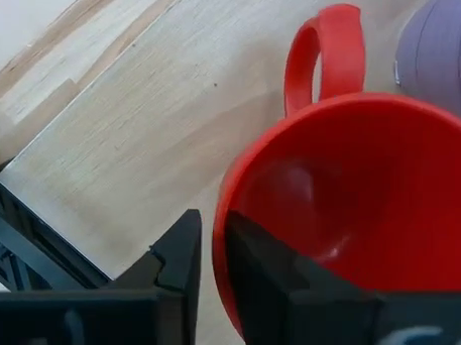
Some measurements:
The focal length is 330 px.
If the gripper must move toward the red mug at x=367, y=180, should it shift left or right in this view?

right

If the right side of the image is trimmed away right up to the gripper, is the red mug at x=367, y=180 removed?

yes

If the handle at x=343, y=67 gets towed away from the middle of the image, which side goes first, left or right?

right

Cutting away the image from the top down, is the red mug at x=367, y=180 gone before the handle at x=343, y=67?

no

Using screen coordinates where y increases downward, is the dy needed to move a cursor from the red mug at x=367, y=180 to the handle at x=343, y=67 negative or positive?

negative

